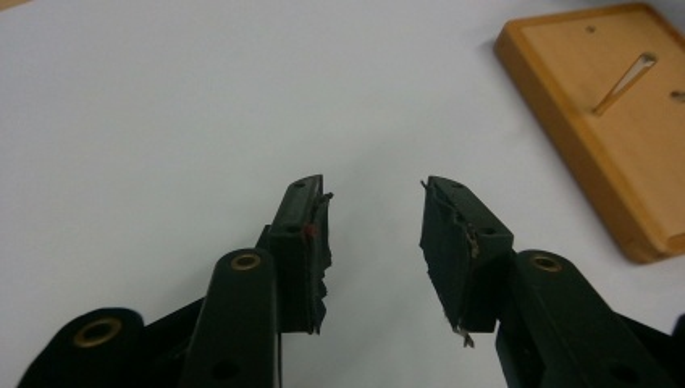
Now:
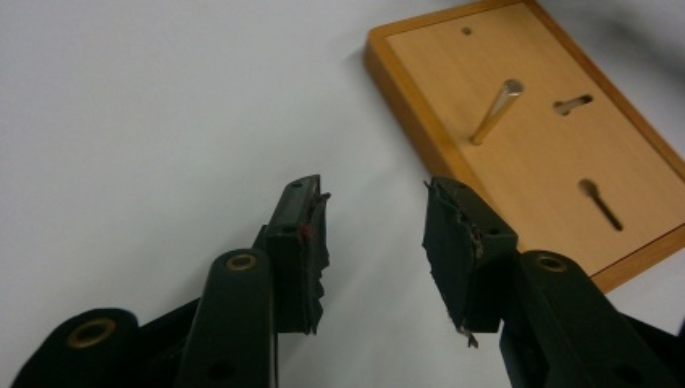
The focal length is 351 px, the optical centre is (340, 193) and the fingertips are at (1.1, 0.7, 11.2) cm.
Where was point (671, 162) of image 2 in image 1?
out of view
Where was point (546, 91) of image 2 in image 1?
[665, 82]
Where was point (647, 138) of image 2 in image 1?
out of view
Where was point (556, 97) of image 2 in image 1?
[673, 88]
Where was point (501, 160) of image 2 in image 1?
[621, 130]
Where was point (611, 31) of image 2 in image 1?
out of view
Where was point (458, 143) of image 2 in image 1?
[582, 112]
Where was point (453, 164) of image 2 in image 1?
[577, 127]
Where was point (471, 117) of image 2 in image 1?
[594, 94]
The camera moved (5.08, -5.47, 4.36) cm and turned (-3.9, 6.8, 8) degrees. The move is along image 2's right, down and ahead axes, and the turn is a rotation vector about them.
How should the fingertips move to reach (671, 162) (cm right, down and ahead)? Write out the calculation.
Match in image 1: out of view, so can't triangulate
Estimated depth ≈ 17.6 cm
Right of the camera = (x - centre x) × depth / focal length = (671 - 340) × 17.6 / 351 = 16.6 cm
Down from the camera = (y - centre y) × depth / focal length = (162 - 193) × 17.6 / 351 = -1.6 cm
From the fingertips = (right, down, depth) - fingertips = (16.6, -1.6, 17.6) - (1.1, 0.7, 11.2) = (15.5, -2.3, 6.4) cm
Between the fingers? no
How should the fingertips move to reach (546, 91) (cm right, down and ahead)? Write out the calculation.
Match in image 1: (665, 82)
Lens distortion: small
With the camera's turn undone = (665, 82) rotated by (3.9, -6.8, -8) degrees = (584, 28)
Parallax in y = 28 - 91 = -63 px
Pixels from centre = 28 - 193 = -165 px
Depth = (focal length × move down - pixels from centre × move ahead) / parallax = (351 × (-5.47) - (-165) × 4.36) / (-63) = (-1919.97 - (-719.4)) / (-63) = -1200.57 / (-63) = 19.1 cm
Right of the camera ≈ 11.4 cm
Down from the camera ≈ -5.6 cm
From the fingertips = (right, down, depth) - fingertips = (11.4, -5.6, 19.1) - (1.1, 0.7, 11.2) = (10.3, -6.3, 7.9) cm
Between the fingers? no
